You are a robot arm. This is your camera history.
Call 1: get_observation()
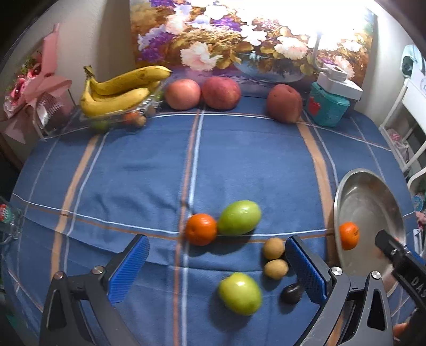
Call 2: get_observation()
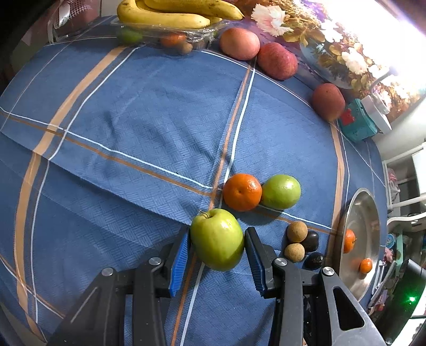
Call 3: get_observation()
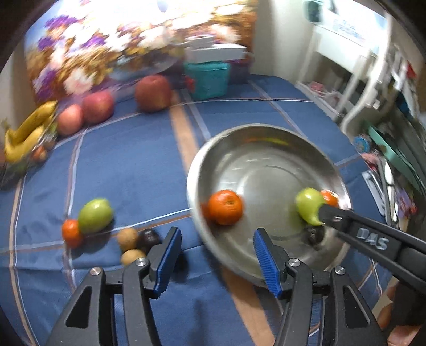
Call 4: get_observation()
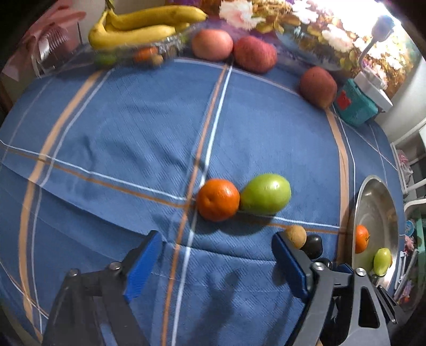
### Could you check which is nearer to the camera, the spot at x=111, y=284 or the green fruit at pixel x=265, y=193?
That's the spot at x=111, y=284.

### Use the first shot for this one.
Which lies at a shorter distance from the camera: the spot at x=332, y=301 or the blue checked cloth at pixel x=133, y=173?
It's the spot at x=332, y=301.

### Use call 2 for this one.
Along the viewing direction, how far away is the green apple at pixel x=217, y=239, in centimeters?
I'd estimate 10.2 centimeters.

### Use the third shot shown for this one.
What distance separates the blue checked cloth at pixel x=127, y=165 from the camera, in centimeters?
Around 21.4 centimeters.

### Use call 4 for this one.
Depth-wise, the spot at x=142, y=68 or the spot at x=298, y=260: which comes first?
Going with the spot at x=298, y=260.

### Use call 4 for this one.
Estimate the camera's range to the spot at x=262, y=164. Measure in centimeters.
About 17.3 centimeters from the camera.

